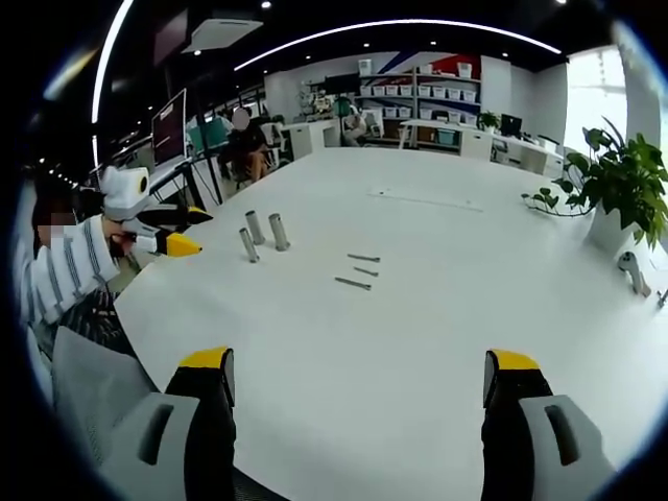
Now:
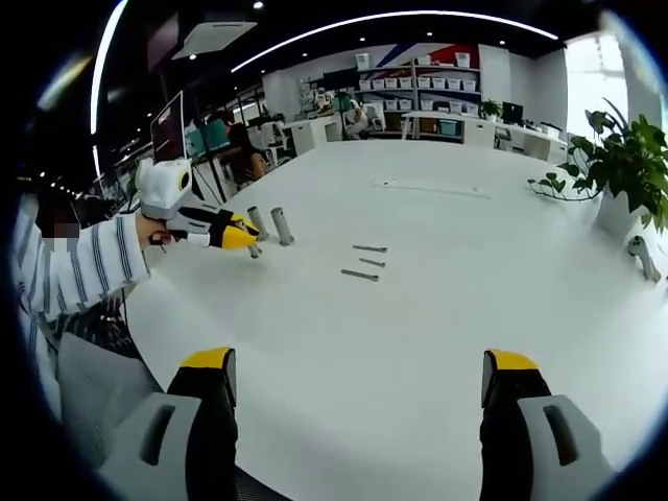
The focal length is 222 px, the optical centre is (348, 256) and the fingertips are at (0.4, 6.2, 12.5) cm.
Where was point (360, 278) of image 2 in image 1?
[353, 286]
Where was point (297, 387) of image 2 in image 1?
[292, 389]
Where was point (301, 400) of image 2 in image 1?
[296, 402]
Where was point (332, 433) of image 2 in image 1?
[326, 435]
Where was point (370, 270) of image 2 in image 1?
[363, 279]
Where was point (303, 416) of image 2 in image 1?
[298, 418]
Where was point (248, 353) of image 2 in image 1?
[243, 354]
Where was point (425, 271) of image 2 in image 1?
[417, 282]
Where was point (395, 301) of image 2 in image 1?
[387, 309]
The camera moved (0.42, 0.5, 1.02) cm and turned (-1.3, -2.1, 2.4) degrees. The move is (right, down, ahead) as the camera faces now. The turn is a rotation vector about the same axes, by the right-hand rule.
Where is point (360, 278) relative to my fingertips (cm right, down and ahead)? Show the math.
Same point in image 1: (353, 286)
Lens distortion: small
Corrected for the turn = (353, 286) rotated by (1.3, 2.1, -2.4) degrees = (362, 281)
Shift in y = 281 - 278 = 3 px, too small to triangulate
Estimated depth: about 28.7 cm
Right of the camera = (x - centre x) * depth / focal length = (360 - 348) * 28.7 / 222 = 1.6 cm
Down from the camera = (y - centre y) * depth / focal length = (278 - 256) * 28.7 / 222 = 2.8 cm
Offset = (right, down, depth) - fingertips = (1.6, 2.8, 28.7) - (0.4, 6.2, 12.5) = (1.2, -3.4, 16.2) cm
Between the fingers? no
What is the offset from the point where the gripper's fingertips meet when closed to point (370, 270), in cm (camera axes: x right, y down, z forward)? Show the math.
Same point in image 1: (363, 279)
Lens distortion: small
Corrected for the turn = (363, 279) rotated by (1.3, 2.1, -2.4) degrees = (372, 273)
Shift in y = 273 - 270 = 3 px, too small to triangulate
Estimated depth: about 29.5 cm
Right of the camera = (x - centre x) * depth / focal length = (370 - 348) * 29.5 / 222 = 2.9 cm
Down from the camera = (y - centre y) * depth / focal length = (270 - 256) * 29.5 / 222 = 1.9 cm
Offset = (right, down, depth) - fingertips = (2.9, 1.9, 29.5) - (0.4, 6.2, 12.5) = (2.5, -4.3, 17.0) cm
Between the fingers? no
